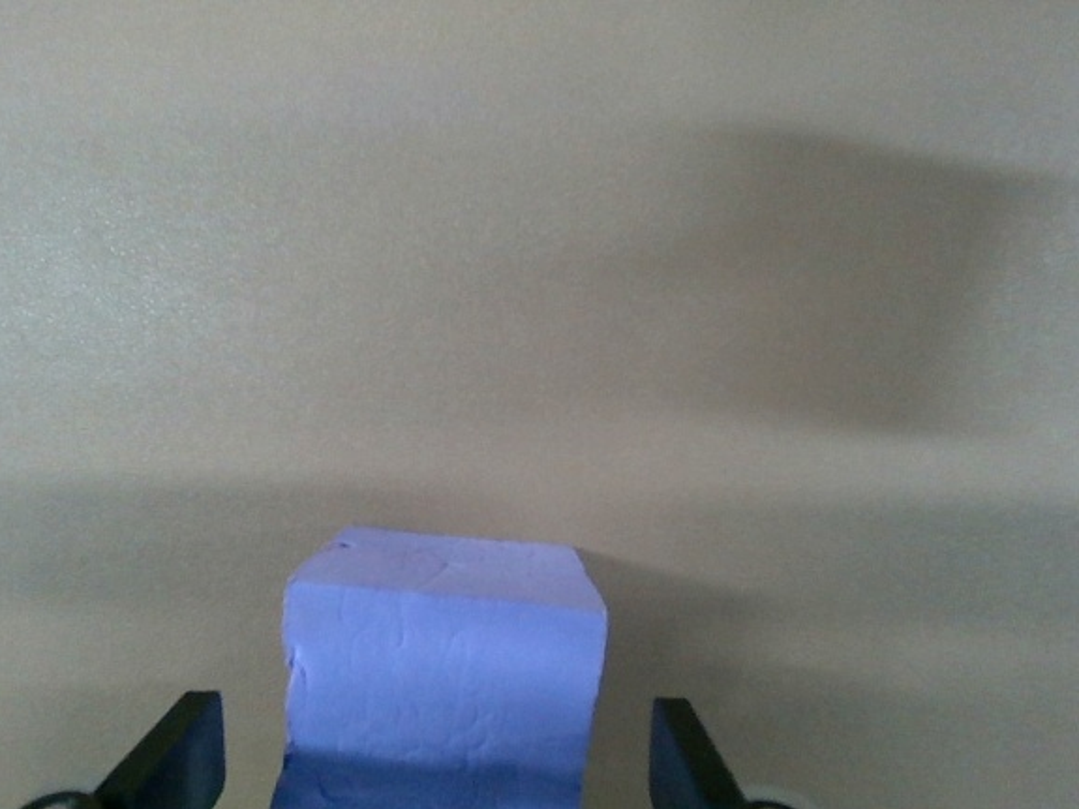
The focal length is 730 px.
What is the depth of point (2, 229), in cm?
18.4
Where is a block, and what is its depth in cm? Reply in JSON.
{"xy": [447, 656], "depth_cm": 12.8}
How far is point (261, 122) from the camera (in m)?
0.180
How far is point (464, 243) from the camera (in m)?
0.180
